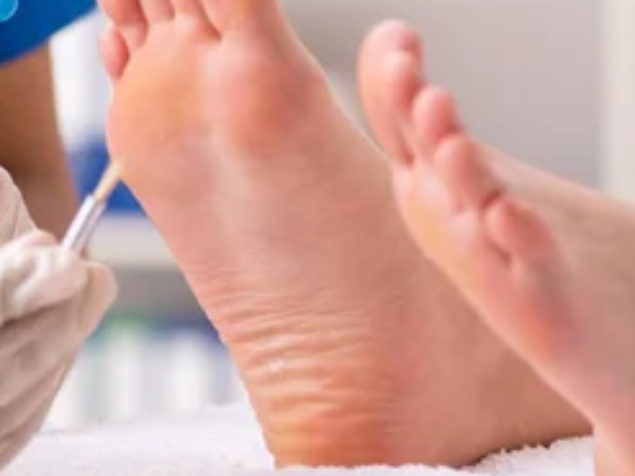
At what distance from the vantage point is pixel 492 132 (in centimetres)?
333

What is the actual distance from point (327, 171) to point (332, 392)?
0.28 feet

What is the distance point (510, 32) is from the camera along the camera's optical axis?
130 inches

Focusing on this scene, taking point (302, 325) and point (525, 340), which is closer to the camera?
point (525, 340)

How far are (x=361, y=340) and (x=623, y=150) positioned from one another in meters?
2.11

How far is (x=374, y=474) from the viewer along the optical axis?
0.74 meters

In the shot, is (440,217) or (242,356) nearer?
(440,217)

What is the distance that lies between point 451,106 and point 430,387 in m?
0.19

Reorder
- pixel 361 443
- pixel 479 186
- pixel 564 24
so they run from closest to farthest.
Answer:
pixel 479 186 < pixel 361 443 < pixel 564 24

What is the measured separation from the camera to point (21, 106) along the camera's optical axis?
1.29 meters

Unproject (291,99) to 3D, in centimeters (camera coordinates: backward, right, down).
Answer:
(-80, -1, -5)

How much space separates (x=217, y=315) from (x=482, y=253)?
0.22m

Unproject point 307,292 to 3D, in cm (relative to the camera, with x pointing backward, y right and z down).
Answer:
(-82, 0, 2)

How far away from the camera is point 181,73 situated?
82 cm

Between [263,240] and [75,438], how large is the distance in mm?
134

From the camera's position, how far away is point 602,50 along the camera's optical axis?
3300 mm

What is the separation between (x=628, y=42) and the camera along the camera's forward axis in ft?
9.34

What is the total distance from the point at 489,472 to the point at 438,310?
0.07m

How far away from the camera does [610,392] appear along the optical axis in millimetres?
690

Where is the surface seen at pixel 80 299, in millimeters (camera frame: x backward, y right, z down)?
(-716, -81, 21)

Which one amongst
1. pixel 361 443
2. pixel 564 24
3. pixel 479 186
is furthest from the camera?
pixel 564 24

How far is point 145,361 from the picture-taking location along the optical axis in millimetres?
2998

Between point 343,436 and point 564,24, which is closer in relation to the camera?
point 343,436
